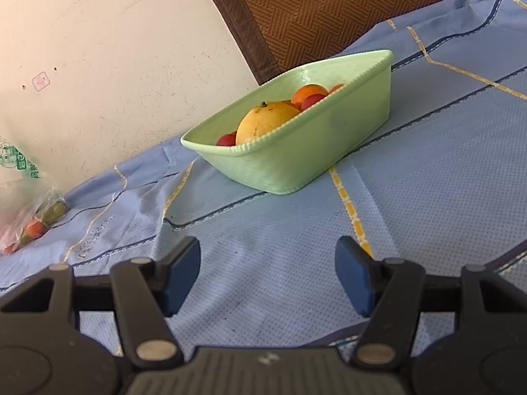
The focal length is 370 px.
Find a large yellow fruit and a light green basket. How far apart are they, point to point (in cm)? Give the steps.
Large yellow fruit: at (267, 116), depth ~ 28.1 cm
Light green basket: at (281, 161), depth ~ 25.9 cm
Difference in the image plane ~ 3.5 cm
Depth difference = 28.1 - 25.9 = 2.2 cm
Straight-line distance = sqrt(difference in the image plane**2 + depth difference**2) = sqrt(3.5**2 + 2.2**2) = 4.1 cm
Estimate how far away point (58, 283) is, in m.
0.075
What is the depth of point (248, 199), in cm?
30.5
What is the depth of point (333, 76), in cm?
39.0
